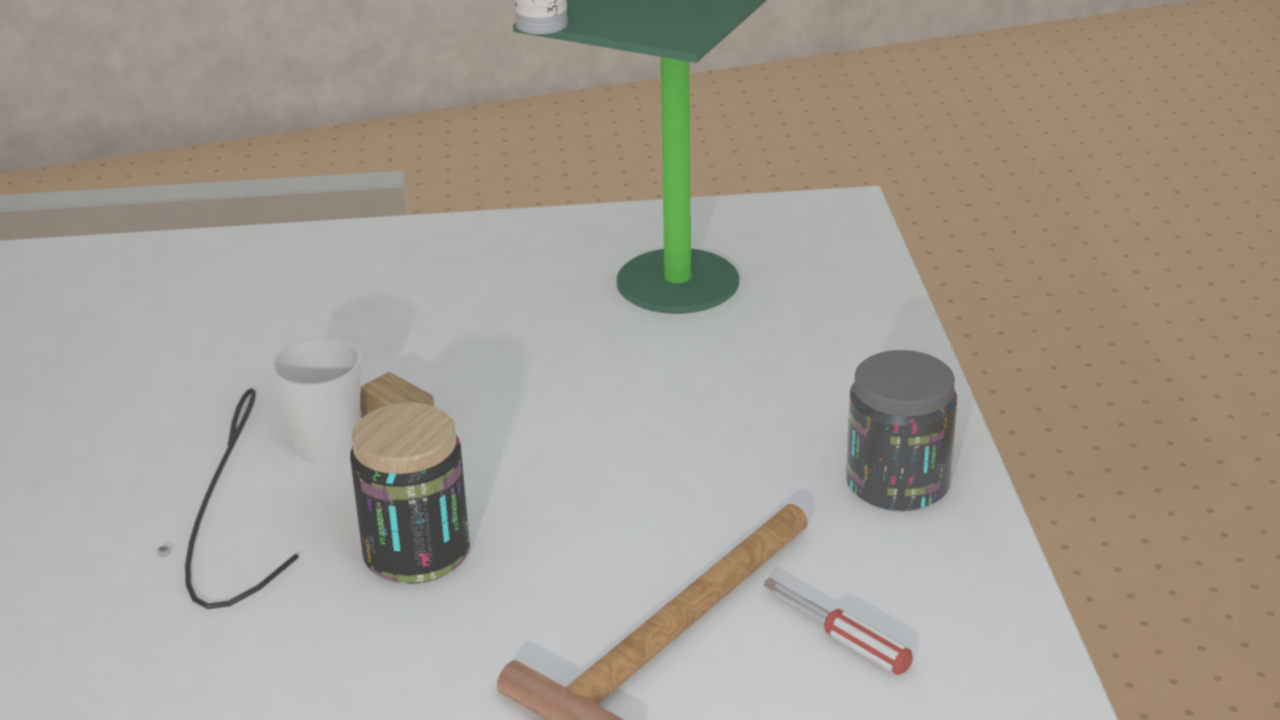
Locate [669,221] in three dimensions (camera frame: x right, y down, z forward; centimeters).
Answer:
(2.9, -13.5, 180.4)

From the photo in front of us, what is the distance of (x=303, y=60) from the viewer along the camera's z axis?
3720 mm

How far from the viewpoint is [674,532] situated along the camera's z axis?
1.510 meters

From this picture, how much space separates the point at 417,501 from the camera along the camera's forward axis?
4.636 ft

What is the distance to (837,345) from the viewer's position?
68.82 inches

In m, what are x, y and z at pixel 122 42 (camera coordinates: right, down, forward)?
(-1.004, -0.616, 3.593)

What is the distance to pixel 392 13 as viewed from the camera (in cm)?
372.4

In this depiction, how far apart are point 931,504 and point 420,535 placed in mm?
420

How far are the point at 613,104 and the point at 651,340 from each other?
7.103 feet

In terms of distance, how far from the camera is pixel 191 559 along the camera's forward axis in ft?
4.884

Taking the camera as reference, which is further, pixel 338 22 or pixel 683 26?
pixel 338 22

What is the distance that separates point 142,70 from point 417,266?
1.949 metres

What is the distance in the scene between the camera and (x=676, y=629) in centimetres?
138.2

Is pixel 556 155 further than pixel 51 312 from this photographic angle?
Yes

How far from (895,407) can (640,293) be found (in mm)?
419

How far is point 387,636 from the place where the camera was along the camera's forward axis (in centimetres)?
140.9
